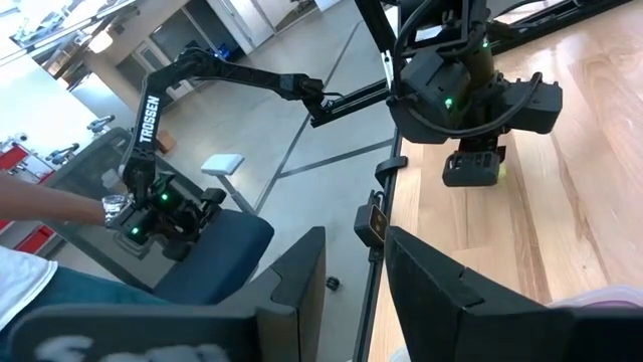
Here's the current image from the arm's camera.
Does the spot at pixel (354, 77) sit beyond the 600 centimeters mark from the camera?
no
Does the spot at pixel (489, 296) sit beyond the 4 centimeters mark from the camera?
yes
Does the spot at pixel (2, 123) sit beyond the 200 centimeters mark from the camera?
yes
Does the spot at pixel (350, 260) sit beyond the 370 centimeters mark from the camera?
no
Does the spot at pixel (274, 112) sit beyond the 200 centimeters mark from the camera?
yes
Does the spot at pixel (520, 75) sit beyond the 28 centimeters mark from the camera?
yes
